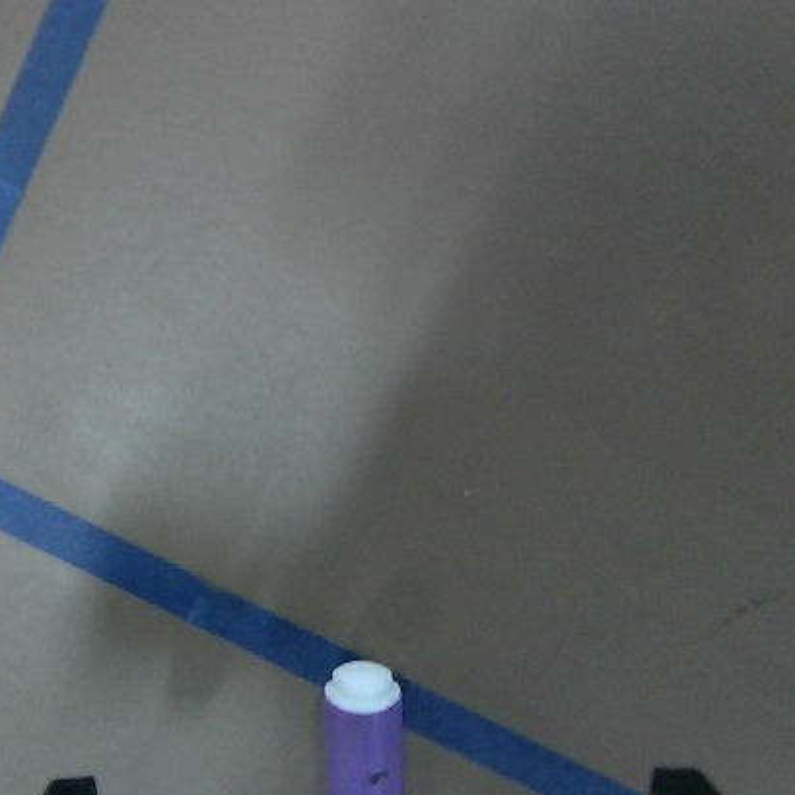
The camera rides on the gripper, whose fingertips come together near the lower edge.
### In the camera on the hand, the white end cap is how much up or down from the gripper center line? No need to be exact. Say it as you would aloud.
up by eleven millimetres

